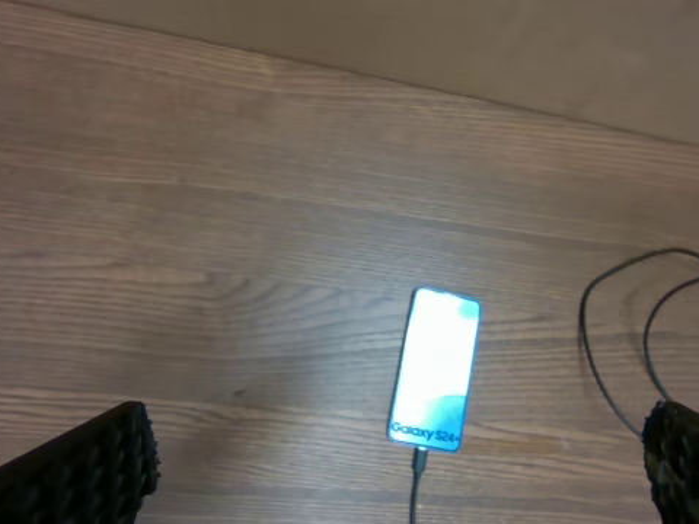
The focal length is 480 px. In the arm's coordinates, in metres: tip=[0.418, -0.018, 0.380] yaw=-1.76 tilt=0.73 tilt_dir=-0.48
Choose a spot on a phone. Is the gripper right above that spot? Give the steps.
Phone: at (439, 348)
Going straight down, the gripper lands at: (287, 387)
Offset right in the picture ≈ 0.152 m
Offset up in the picture ≈ 0.040 m
Picture right, in the arm's axes = (cos(yaw), sin(yaw)) = (cos(-1.76), sin(-1.76)) = (-0.188, -0.982)
Picture up, in the arm's axes = (-sin(yaw), cos(yaw)) = (0.982, -0.188)
Move = offset right × picture right + offset up × picture up = 0.152 × (-0.188, -0.982) + 0.040 × (0.982, -0.188) = (0.011, -0.157) m
Target = tip + move = (0.418, -0.018) + (0.011, -0.157) = (0.429, -0.175) m
Distance to move = √(0.011² + (-0.157)²) = 0.157 m
Lined up (within 0.02 m)? 0.157 ≥ 0.02, so no
